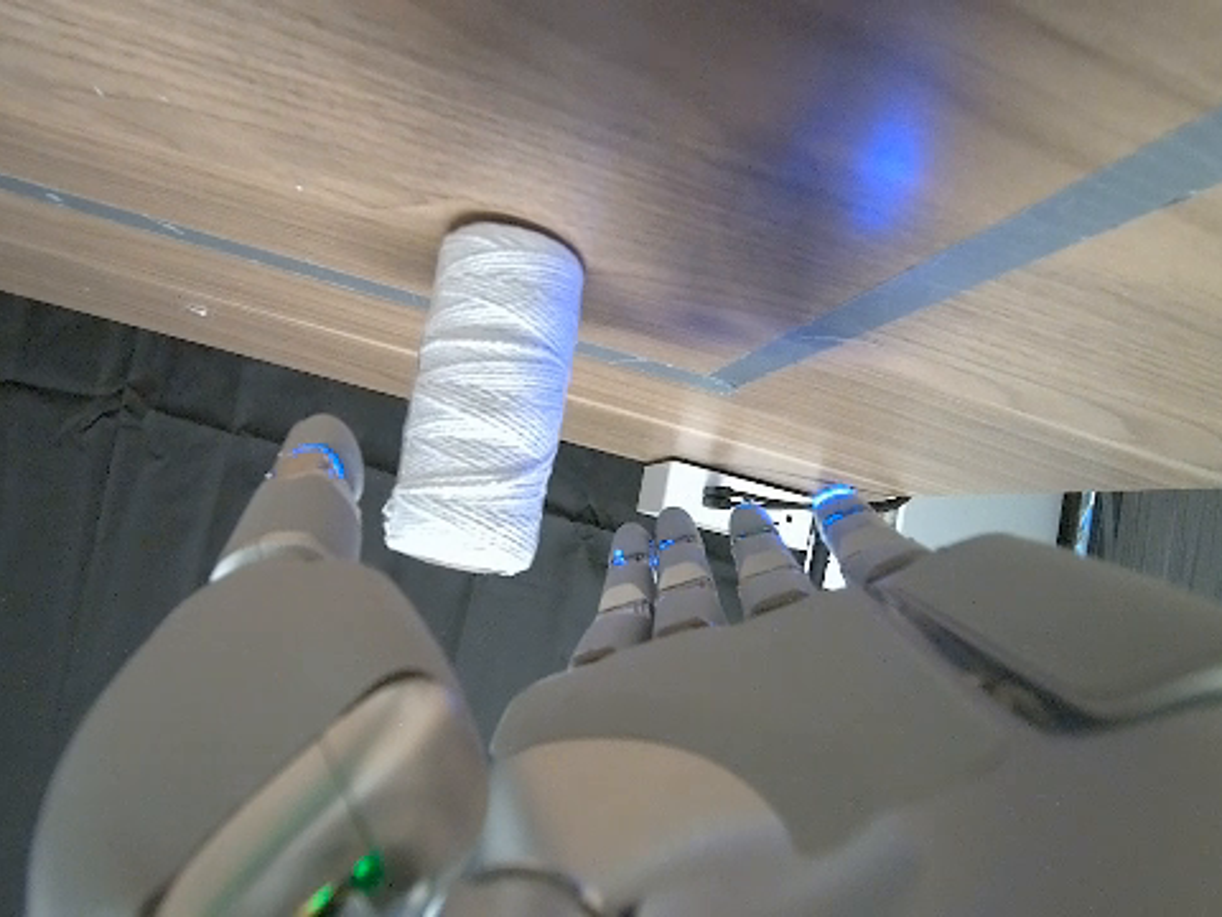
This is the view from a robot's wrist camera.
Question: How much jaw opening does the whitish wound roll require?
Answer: About 4.6 cm.

